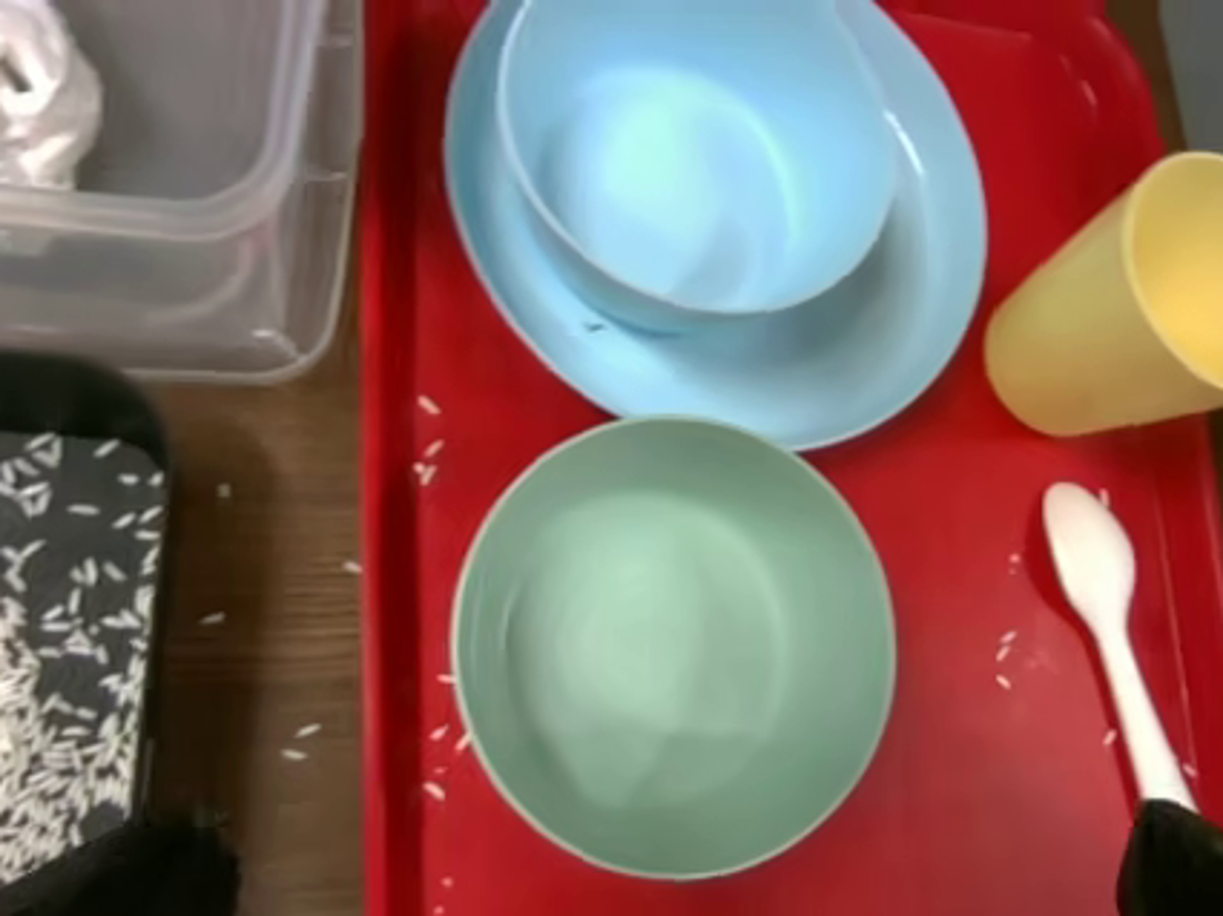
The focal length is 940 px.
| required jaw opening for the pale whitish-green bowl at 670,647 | 11.8 cm. |
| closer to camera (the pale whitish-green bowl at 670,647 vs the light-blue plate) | The pale whitish-green bowl. |
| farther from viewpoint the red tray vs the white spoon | The white spoon. |
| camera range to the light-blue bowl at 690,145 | 31.7 cm. |
